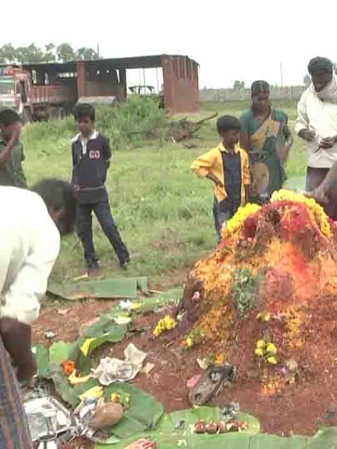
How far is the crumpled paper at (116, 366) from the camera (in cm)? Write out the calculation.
Endpoints: (97, 380), (147, 353)
Real size ~ 35.5 cm
Size in pixels = sqrt((147 - 97)**2 + (380 - 353)**2) = 57 px
Focal length ~ 630 px
Depth = focal length * real size / size in pixels = 630 * 35.5 / 57 = 392.4 cm
